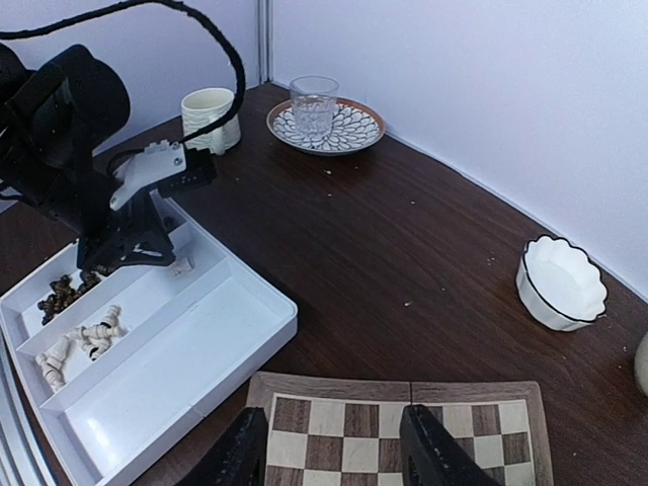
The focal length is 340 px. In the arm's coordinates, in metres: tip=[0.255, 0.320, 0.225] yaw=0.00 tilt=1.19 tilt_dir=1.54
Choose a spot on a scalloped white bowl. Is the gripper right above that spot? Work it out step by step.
Scalloped white bowl: pixel (563, 293)
Spot straight below the gripper: (319, 477)
Gap right in the picture ≈ 0.330 m
Gap up in the picture ≈ 0.195 m
Picture right, in the arm's axes = (cos(yaw), sin(yaw)) = (cos(0.00), sin(0.00)) = (1.000, 0.000)
Picture up, in the arm's axes = (-sin(yaw), cos(yaw)) = (0.000, 1.000)
Move = gap right × picture right + gap up × picture up = 0.330 × (1.000, 0.000) + 0.195 × (0.000, 1.000) = (0.330, 0.195) m
Target = tip + move = (0.255, 0.320) + (0.330, 0.195) = (0.585, 0.515) m
Length of the move = √(0.330² + 0.195²) = 0.383 m
Lined up (within 0.02 m)? 0.383 ≥ 0.02, so no
